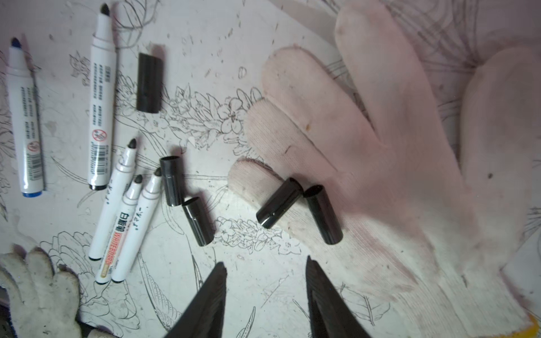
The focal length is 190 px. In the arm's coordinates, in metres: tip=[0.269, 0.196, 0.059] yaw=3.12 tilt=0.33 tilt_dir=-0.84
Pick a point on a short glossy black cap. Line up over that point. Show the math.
Short glossy black cap: at (288, 193)
Where the gripper would land: (277, 223)
Error right in the picture ~ 0.008 m
Error up in the picture ~ 0.028 m
Picture right, in the arm's axes = (cos(yaw), sin(yaw)) = (cos(3.12), sin(3.12)) = (-1.000, 0.022)
Picture up, in the arm's axes = (-sin(yaw), cos(yaw)) = (-0.022, -1.000)
Move = error right * picture right + error up * picture up = 0.008 * (-1.000, 0.022) + 0.028 * (-0.022, -1.000) = (-0.009, -0.028) m
Target = tip + move = (0.269, 0.196) + (-0.009, -0.028) = (0.260, 0.168) m
Length of the move = sqrt((-0.009)**2 + (-0.028)**2) = 0.029 m
Already lined up (within 0.02 m)? 0.029 >= 0.02, so no
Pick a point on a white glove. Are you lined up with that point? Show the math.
White glove: at (432, 222)
Where the gripper would land: (277, 223)
Error right in the picture ~ 0.095 m
Error up in the picture ~ 0.013 m
Picture right, in the arm's axes = (cos(yaw), sin(yaw)) = (cos(3.12), sin(3.12)) = (-1.000, 0.022)
Picture up, in the arm's axes = (-sin(yaw), cos(yaw)) = (-0.022, -1.000)
Move = error right * picture right + error up * picture up = 0.095 * (-1.000, 0.022) + 0.013 * (-0.022, -1.000) = (-0.095, -0.011) m
Target = tip + move = (0.269, 0.196) + (-0.095, -0.011) = (0.174, 0.185) m
Length of the move = sqrt((-0.095)**2 + (-0.011)**2) = 0.096 m
Lined up (within 0.02 m)? 0.096 >= 0.02, so no
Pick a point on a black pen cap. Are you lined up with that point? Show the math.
Black pen cap: at (194, 207)
Where the gripper would land: (277, 223)
Error right in the picture ~ -0.060 m
Error up in the picture ~ 0.010 m
Picture right, in the arm's axes = (cos(yaw), sin(yaw)) = (cos(3.12), sin(3.12)) = (-1.000, 0.022)
Picture up, in the arm's axes = (-sin(yaw), cos(yaw)) = (-0.022, -1.000)
Move = error right * picture right + error up * picture up = -0.060 * (-1.000, 0.022) + 0.010 * (-0.022, -1.000) = (0.060, -0.011) m
Target = tip + move = (0.269, 0.196) + (0.060, -0.011) = (0.329, 0.185) m
Length of the move = sqrt(0.060**2 + (-0.011)**2) = 0.061 m
Lined up (within 0.02 m)? 0.061 >= 0.02, so no
